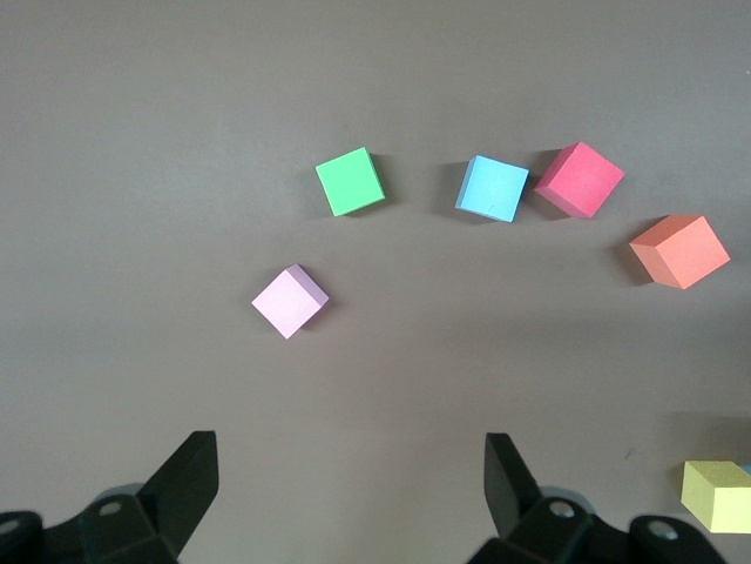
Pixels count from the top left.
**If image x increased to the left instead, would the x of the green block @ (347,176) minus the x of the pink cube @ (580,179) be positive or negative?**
positive

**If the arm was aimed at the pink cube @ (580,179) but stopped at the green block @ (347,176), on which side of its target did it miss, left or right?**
left

